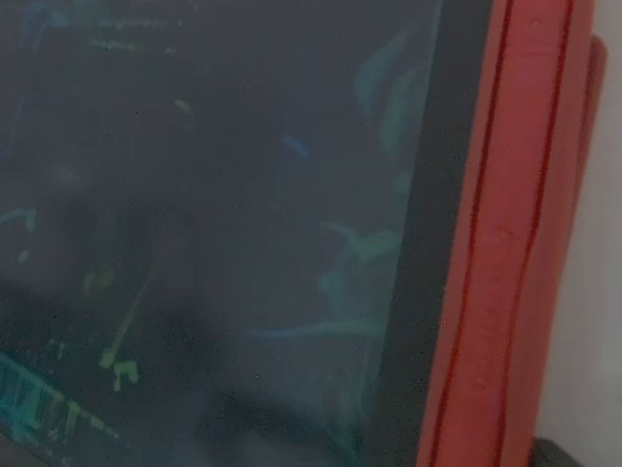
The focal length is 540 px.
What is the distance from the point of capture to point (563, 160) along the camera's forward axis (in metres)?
0.094

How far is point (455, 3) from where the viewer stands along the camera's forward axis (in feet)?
0.329

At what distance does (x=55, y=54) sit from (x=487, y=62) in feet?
0.364

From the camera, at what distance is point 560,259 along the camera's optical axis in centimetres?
9.6

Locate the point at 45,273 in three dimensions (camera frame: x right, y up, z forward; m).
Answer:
(-0.071, -0.011, 0.135)

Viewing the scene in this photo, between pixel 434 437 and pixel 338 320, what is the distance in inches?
0.88

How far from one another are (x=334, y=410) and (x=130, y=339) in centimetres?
4.9

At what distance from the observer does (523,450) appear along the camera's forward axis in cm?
9.7

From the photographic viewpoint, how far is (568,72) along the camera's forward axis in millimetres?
93

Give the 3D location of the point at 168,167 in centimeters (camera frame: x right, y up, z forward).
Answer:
(-3.4, 1.4, 12.3)

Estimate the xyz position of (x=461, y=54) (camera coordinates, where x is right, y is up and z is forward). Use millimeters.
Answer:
(25, 29, 99)

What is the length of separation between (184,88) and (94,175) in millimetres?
33

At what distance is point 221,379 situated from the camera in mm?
113

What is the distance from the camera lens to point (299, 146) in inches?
4.35

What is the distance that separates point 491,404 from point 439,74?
5.1 centimetres

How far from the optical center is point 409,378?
0.327 ft

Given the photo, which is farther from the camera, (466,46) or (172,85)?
(172,85)

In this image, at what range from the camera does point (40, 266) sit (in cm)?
13.5

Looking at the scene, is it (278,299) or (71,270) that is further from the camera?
(71,270)

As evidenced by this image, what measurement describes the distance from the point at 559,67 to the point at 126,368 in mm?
101

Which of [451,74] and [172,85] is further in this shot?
[172,85]
